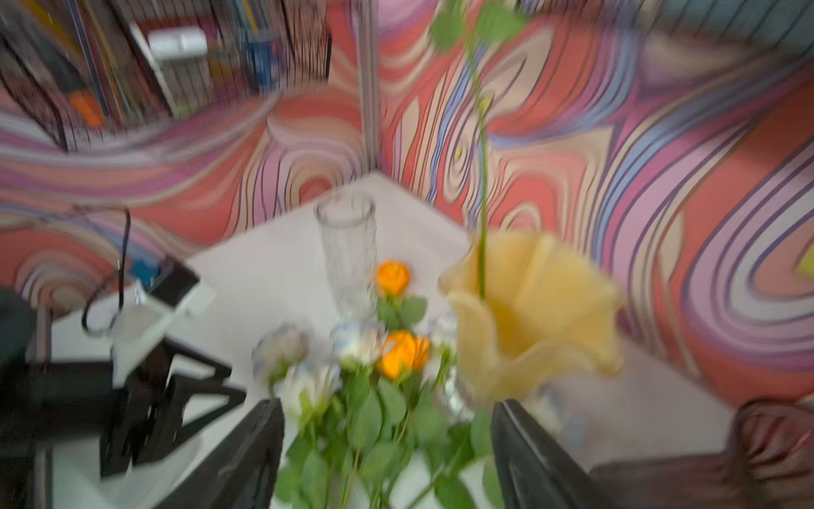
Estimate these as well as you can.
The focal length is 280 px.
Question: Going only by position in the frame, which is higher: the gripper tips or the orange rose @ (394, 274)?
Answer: the orange rose @ (394, 274)

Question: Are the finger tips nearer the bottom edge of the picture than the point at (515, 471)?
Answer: no

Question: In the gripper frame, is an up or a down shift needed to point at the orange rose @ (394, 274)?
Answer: down

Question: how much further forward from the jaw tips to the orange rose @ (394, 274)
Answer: 35.5 cm

